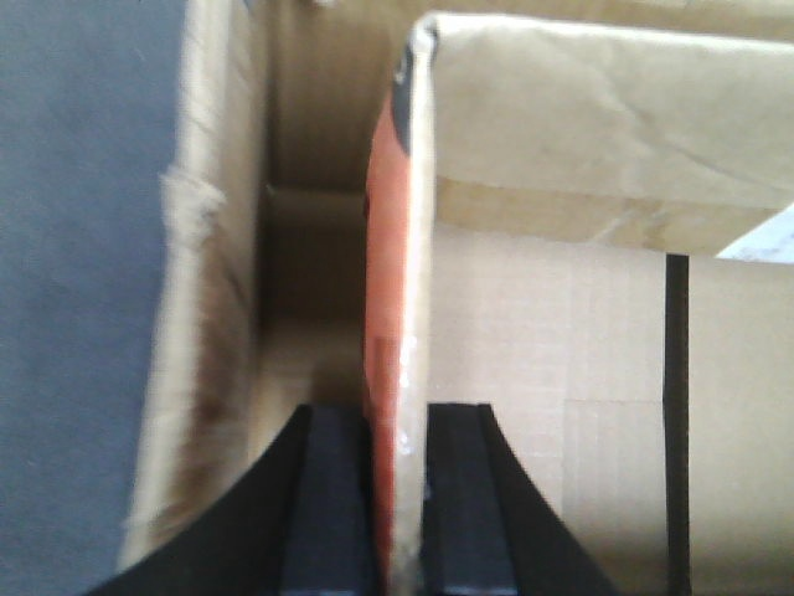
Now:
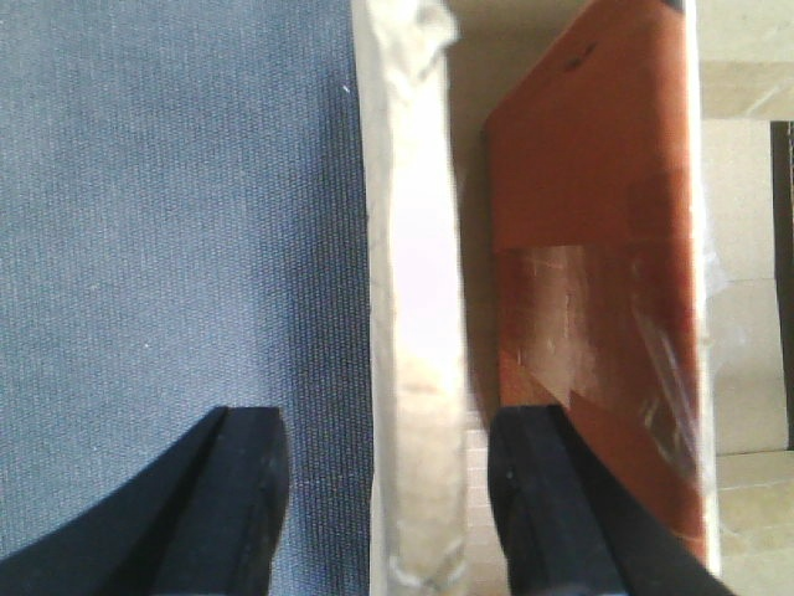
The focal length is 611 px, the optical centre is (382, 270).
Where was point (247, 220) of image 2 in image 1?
[140, 362]
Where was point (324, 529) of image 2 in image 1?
out of view
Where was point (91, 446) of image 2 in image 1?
out of view
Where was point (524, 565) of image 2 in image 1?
on the gripper
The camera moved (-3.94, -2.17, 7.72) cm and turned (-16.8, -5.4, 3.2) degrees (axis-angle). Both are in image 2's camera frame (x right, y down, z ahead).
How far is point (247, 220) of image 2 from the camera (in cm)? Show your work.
Same point in image 1: (140, 362)
Lens distortion: small
Corrected for the turn = (140, 362) rotated by (16.8, 5.4, -3.2) degrees = (206, 193)
Shift in x = 206 - 247 = -41 px
Pixels from centre = 206 - 382 = -176 px
Depth = (focal length · move right - pixels from centre · move ahead) / shift = (611 · (-3.94) - (-176) · 7.72) / (-41) = (-2407.34 - (-1358.72)) / (-41) = -1048.62 / (-41) = 25.6 cm
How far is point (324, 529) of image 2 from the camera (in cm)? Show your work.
Same point in image 1: out of view, so can't triangulate
Depth by eye ≈ 26.9 cm
